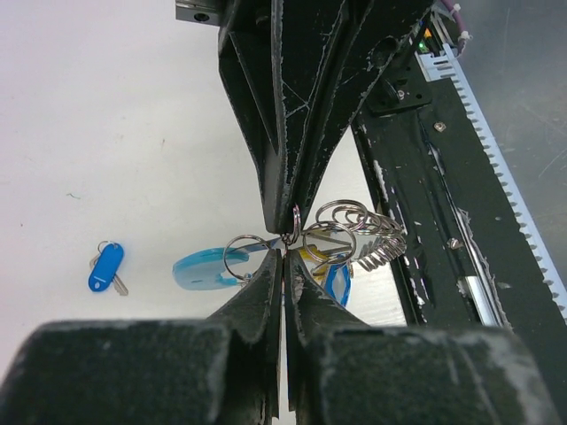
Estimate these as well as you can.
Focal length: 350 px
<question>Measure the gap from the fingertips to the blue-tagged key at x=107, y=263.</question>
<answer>9.8in away.</answer>
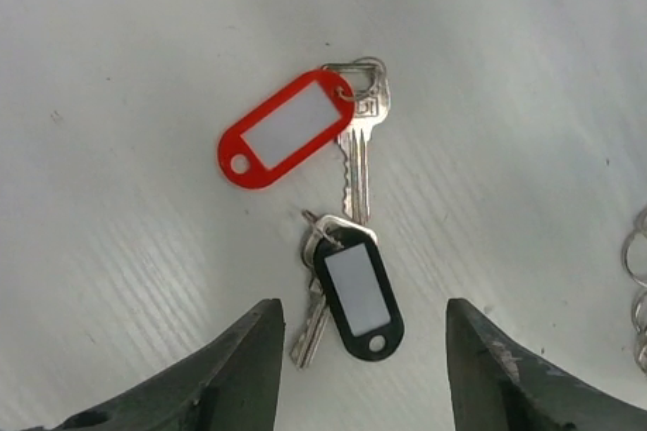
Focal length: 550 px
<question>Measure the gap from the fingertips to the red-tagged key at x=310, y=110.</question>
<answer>2.6in away.</answer>
